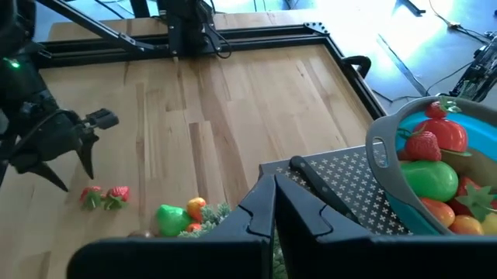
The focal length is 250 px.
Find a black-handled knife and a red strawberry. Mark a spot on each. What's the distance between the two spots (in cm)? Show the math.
Black-handled knife: at (316, 183), depth: about 30.4 cm
Red strawberry: at (422, 148), depth: about 26.6 cm
Difference in the image plane: about 11.2 cm
Depth difference = 30.4 - 26.6 = 3.8 cm
Distance = sqrt(difference in the image plane^2 + depth difference^2) = sqrt(11.2^2 + 3.8^2) = 11.8 cm
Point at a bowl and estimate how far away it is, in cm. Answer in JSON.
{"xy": [477, 118], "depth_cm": 31.0}
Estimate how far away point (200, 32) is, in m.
0.619
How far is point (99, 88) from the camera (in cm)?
55.3
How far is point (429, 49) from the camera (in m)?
2.318
